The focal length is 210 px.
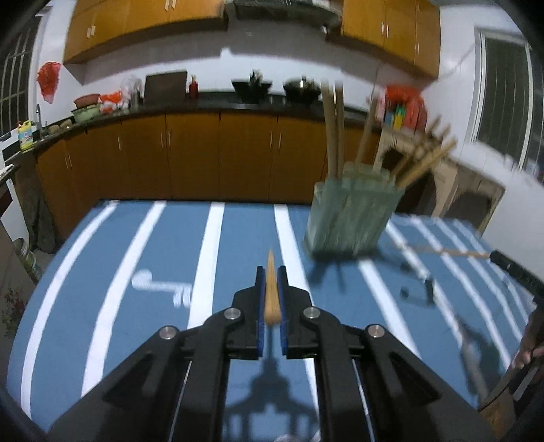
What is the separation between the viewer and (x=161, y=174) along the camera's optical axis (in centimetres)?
138.1

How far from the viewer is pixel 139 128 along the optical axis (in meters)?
1.14

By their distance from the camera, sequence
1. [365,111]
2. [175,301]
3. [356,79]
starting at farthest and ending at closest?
1. [365,111]
2. [356,79]
3. [175,301]

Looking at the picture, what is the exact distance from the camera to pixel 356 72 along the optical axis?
1.51 meters

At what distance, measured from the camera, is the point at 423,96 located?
1.47 metres

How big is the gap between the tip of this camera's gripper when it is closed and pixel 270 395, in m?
0.14

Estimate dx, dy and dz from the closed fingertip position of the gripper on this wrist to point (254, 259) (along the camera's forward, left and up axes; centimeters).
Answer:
(18.8, 2.7, -2.4)

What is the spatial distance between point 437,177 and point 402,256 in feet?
2.62

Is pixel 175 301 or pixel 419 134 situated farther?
pixel 419 134

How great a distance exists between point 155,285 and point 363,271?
0.32 meters

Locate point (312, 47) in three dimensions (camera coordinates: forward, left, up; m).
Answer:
(1.362, -0.365, 1.567)

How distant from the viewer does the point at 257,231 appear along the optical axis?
1.235ft

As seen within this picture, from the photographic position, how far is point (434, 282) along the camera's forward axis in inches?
11.95

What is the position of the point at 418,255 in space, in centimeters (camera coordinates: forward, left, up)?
(36.9, -31.9, -7.2)

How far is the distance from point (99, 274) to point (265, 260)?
0.27 meters

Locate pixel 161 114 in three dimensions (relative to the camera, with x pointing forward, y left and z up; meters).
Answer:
(1.122, 0.736, 0.719)

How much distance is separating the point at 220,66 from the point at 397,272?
1933 mm

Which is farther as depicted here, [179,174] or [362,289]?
[179,174]

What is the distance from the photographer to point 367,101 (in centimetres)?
167.9

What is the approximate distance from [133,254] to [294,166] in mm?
1330

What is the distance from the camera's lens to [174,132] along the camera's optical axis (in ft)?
3.98

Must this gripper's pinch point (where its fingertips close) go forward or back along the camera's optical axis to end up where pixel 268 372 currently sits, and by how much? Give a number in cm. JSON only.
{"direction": "forward", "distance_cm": 5.0}

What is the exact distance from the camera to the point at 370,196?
266mm

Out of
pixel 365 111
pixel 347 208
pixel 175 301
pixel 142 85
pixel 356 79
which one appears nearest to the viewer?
pixel 175 301

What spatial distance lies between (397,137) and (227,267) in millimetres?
1357

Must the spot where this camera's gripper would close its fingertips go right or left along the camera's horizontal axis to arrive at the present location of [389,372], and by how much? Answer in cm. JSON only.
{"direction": "right", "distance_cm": 3.8}

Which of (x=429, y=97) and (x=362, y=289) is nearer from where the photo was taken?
(x=362, y=289)
